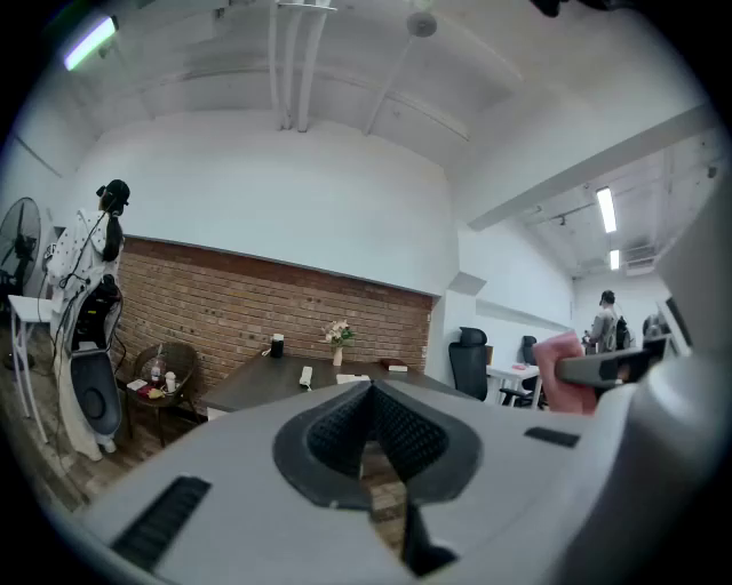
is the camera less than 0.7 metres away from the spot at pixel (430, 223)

no

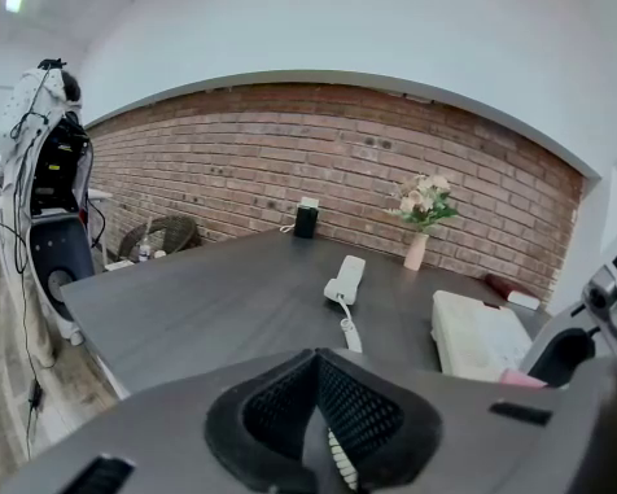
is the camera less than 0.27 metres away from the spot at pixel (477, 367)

yes

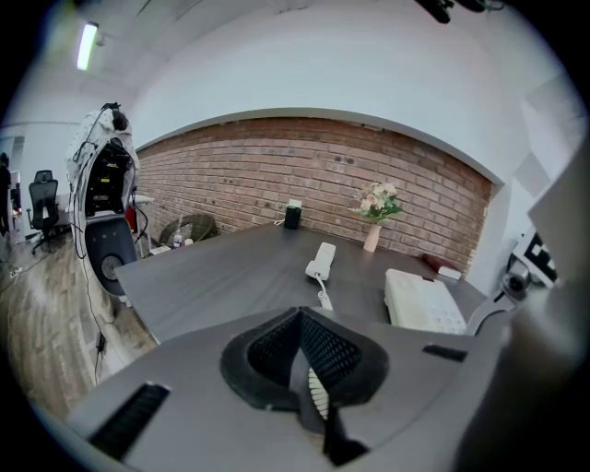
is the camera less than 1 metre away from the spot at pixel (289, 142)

yes

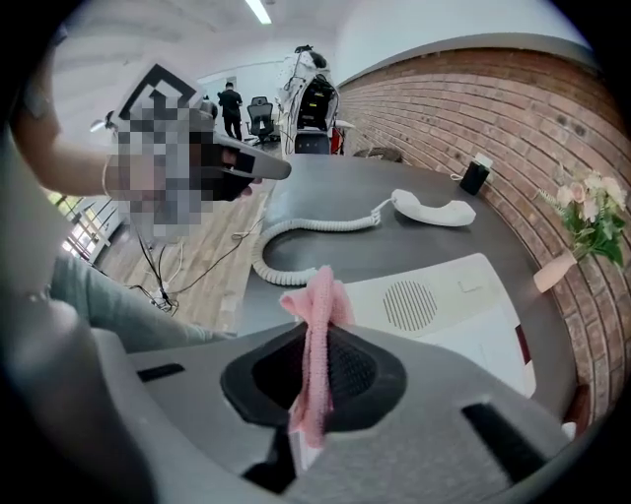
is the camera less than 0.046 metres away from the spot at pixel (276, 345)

no

